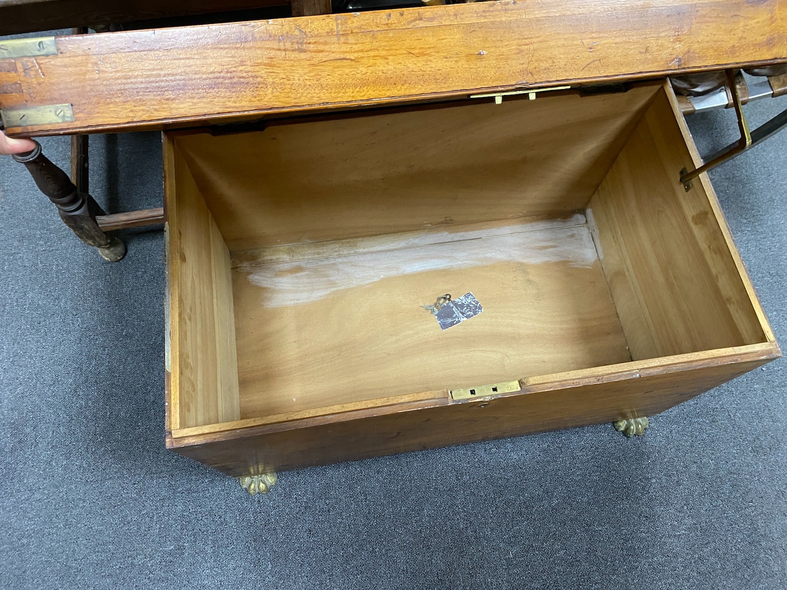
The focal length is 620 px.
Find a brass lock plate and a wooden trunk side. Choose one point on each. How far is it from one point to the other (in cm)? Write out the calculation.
Brass lock plate: at (486, 390), depth ~ 84.4 cm
Wooden trunk side: at (465, 419), depth ~ 95.8 cm
Offset in the image plane ~ 6.4 cm
Depth offset = 95.8 - 84.4 = 11.4 cm
Total distance = sqrt(offset in the image plane**2 + depth offset**2) = sqrt(6.4**2 + 11.4**2) = 13.1 cm
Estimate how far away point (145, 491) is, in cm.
119.1
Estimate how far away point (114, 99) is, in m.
0.838
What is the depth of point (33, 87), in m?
0.830
